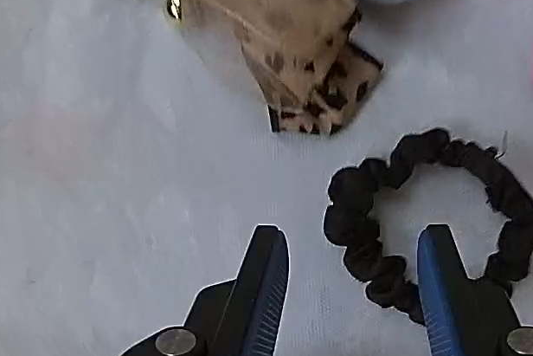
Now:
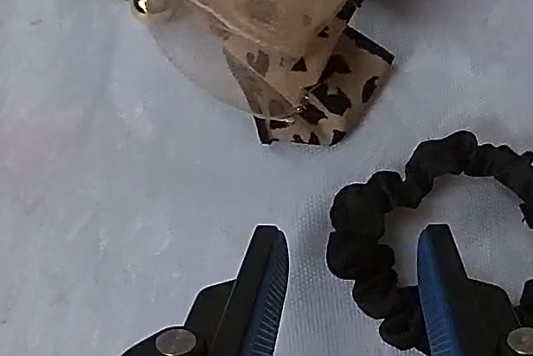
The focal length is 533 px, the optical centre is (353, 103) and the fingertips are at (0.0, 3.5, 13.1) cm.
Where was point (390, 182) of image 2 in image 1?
[378, 167]
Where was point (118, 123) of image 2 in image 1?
[146, 112]
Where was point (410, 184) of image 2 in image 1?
[394, 170]
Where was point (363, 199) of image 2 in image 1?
[355, 180]
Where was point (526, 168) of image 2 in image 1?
[490, 160]
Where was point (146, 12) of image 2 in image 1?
[177, 17]
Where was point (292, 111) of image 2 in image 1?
[299, 105]
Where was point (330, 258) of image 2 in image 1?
[326, 227]
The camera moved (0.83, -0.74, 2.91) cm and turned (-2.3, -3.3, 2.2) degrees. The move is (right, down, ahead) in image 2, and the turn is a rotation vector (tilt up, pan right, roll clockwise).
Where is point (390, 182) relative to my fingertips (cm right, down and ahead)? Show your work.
Same point in image 1: (378, 167)
Lens distortion: small
Without the rotation = (378, 167) rotated by (2.3, 3.3, -2.2) degrees = (411, 144)
Parallax in y = 144 - 182 = -38 px
Pixels from centre = 144 - 103 = 41 px
Depth = (focal length * move down - pixels from centre * move ahead) / parallax = (533 * (-0.74) - 41 * 2.91) / (-38) = (-394.42 - 119.31) / (-38) = -513.73 / (-38) = 13.5 cm
Right of the camera = (x - centre x) * depth / focal length = (390 - 353) * 13.5 / 533 = 0.9 cm
Down from the camera = (y - centre y) * depth / focal length = (182 - 103) * 13.5 / 533 = 2.0 cm
From the fingertips = (right, down, depth) - fingertips = (0.9, 2.0, 13.5) - (0.0, 3.5, 13.1) = (0.9, -1.5, 0.4) cm
Between the fingers? maybe
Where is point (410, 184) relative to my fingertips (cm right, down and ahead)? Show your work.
Same point in image 1: (394, 170)
Lens distortion: small
Without the rotation = (394, 170) rotated by (2.3, 3.3, -2.2) degrees = (427, 146)
Parallax in y = 146 - 184 = -38 px
Pixels from centre = 146 - 103 = 43 px
Depth = (focal length * move down - pixels from centre * move ahead) / parallax = (533 * (-0.74) - 43 * 2.91) / (-38) = (-394.42 - 125.13) / (-38) = -519.55 / (-38) = 13.7 cm
Right of the camera = (x - centre x) * depth / focal length = (410 - 353) * 13.7 / 533 = 1.5 cm
Down from the camera = (y - centre y) * depth / focal length = (184 - 103) * 13.7 / 533 = 2.1 cm
From the fingertips = (right, down, depth) - fingertips = (1.5, 2.1, 13.7) - (0.0, 3.5, 13.1) = (1.5, -1.4, 0.6) cm
Between the fingers? maybe
